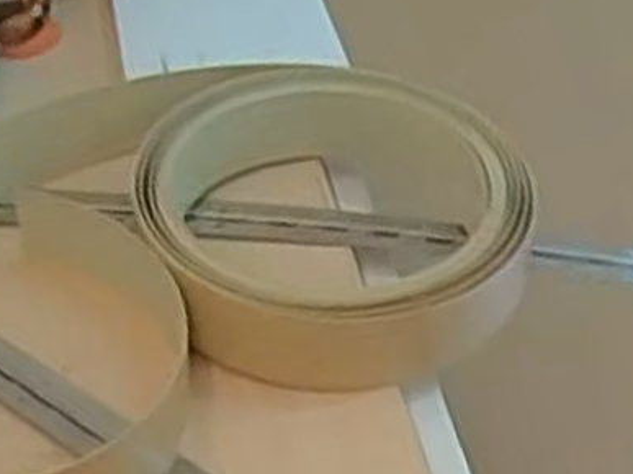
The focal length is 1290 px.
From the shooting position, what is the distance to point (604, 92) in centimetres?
120.0

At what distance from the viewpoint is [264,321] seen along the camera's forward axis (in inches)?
24.78

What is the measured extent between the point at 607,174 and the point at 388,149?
0.566 meters

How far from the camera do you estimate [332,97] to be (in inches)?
29.83

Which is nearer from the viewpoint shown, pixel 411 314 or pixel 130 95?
pixel 411 314

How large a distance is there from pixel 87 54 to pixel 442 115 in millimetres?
264

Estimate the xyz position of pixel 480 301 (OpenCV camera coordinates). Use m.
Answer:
(0.080, 0.032, 0.643)

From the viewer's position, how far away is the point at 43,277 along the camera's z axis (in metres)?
0.721

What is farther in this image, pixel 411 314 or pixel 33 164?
pixel 33 164

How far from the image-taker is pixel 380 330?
2.077ft

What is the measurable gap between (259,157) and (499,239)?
184 millimetres

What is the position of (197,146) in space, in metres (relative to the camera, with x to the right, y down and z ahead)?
(-0.068, -0.052, 0.736)

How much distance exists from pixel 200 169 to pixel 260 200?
0.148 ft

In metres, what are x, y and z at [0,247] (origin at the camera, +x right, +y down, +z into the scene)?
(-0.185, 0.006, 0.746)

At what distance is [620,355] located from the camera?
58.07 inches

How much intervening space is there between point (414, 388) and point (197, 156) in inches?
7.47

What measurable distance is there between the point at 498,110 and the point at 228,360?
0.620 metres

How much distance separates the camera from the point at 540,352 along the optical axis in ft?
4.766

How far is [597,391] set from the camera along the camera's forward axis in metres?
1.493

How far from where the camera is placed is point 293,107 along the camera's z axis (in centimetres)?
75.5

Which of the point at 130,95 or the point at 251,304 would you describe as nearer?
the point at 251,304
